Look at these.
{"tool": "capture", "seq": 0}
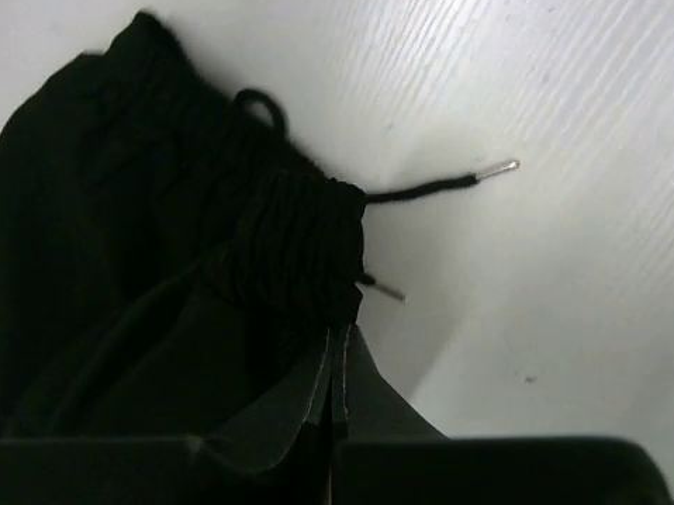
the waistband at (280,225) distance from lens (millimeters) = 203
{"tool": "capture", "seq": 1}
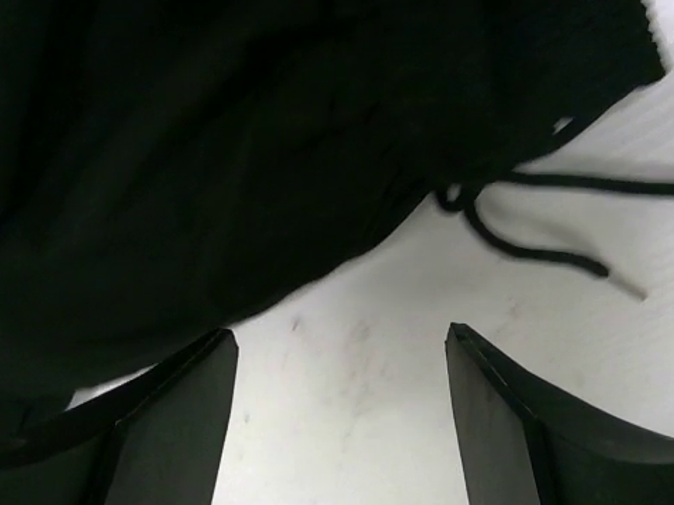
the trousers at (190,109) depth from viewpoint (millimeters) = 193
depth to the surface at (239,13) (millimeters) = 177
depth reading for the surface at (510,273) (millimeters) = 196
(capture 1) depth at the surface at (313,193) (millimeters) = 195
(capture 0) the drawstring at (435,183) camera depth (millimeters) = 235
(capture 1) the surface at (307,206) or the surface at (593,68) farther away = surface at (307,206)
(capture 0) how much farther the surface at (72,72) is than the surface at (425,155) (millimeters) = 39
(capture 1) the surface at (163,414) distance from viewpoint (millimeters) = 96
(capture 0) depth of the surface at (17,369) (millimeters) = 304
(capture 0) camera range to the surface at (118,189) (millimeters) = 270
